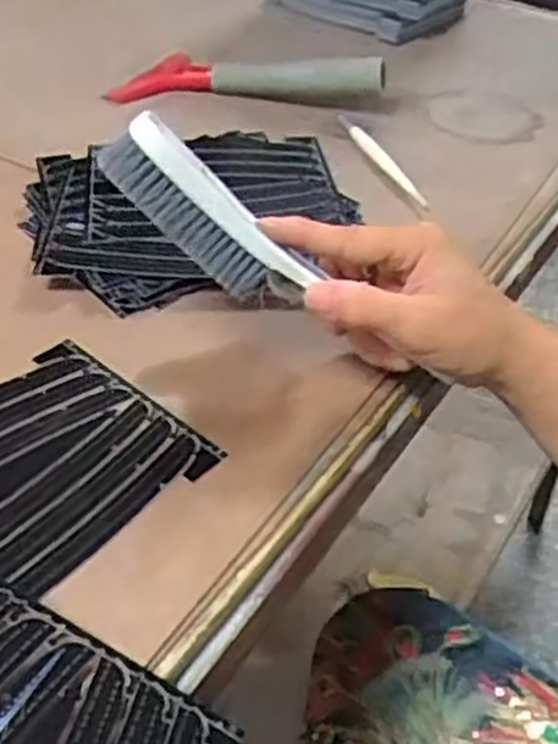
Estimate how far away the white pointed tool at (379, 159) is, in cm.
62.6
